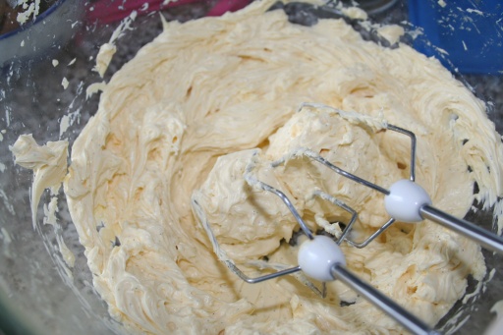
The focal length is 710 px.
### The white plastic beater shaft @ x=406, y=200 is how far from the camera, in inches? Reply in plain English.
I'd estimate 11.2 in.

### The spot at pixel x=395, y=157 is how far from the camera, in inches? Reply in plain English.
I'd estimate 14.4 in.

### The spot at pixel x=346, y=87 is how far from the camera, in inches? Reply in plain English.
I'd estimate 14.6 in.

### The spot at pixel x=418, y=7 is how far from the camera, in inches? Reply in plain English.
I'd estimate 14.9 in.

### The spot at pixel x=69, y=11 is how far from the camera, in inches? Reply in plain English.
I'd estimate 13.8 in.

### What's the spatial distance between the white plastic beater shaft @ x=406, y=200 and the spot at pixel x=346, y=87, in inches? Reply in plain English.
Looks like 4.1 in.

### What distance is there between the spot at pixel x=395, y=157 and the spot at pixel x=69, y=11, in inches? Reply in plain English.
7.1 in or so.

